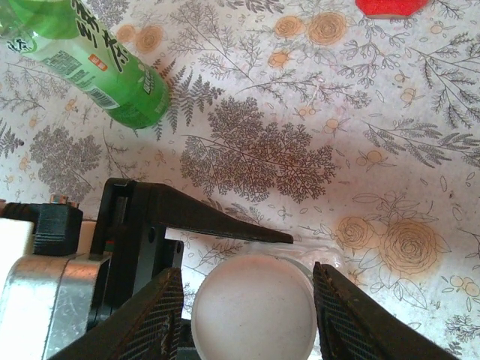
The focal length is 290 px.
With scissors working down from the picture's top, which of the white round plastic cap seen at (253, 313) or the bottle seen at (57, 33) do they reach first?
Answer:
The bottle
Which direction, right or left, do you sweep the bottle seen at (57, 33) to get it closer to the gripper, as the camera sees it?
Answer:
Right
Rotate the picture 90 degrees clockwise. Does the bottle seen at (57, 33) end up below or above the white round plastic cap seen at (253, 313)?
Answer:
Above
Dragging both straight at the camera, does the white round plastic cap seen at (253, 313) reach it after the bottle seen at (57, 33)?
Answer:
No
